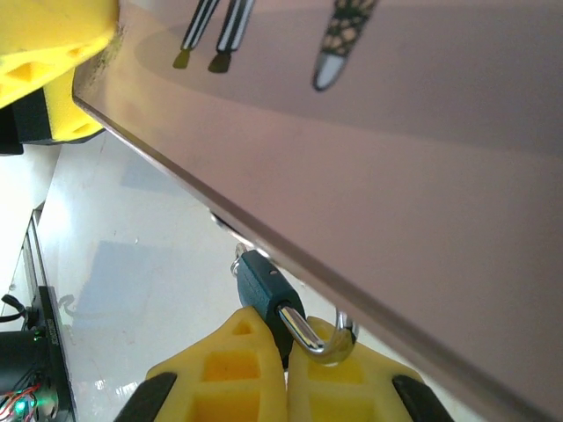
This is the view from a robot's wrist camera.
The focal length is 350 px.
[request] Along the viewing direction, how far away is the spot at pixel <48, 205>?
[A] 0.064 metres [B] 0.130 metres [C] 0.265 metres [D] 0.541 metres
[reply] D
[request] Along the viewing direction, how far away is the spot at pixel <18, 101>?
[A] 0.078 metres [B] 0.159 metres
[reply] B
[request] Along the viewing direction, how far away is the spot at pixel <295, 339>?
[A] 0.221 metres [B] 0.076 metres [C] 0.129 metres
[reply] B
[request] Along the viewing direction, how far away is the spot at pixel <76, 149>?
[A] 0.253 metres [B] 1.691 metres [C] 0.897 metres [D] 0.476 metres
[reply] D
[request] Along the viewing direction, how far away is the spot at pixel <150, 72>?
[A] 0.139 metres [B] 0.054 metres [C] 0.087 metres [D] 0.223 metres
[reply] C
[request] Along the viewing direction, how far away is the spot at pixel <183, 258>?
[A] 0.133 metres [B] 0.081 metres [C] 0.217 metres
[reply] C
